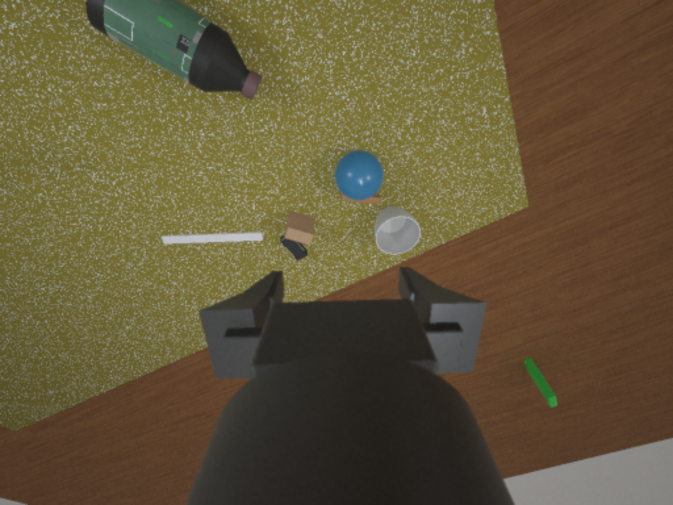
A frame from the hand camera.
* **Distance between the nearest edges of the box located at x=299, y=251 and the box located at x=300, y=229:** 1.8cm
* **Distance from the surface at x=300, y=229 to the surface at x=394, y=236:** 16.9cm
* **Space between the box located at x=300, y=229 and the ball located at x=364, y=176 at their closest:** 7.4cm
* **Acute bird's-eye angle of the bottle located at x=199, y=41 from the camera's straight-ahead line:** 53°
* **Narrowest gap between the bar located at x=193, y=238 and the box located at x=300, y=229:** 4.9cm
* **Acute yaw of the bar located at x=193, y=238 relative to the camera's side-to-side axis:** 0°
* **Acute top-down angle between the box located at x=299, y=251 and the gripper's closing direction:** 60°
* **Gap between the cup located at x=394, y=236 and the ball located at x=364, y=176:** 4.4cm
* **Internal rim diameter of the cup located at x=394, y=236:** 6.8cm
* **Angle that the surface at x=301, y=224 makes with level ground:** 89°
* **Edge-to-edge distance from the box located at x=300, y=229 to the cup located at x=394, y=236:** 9.6cm
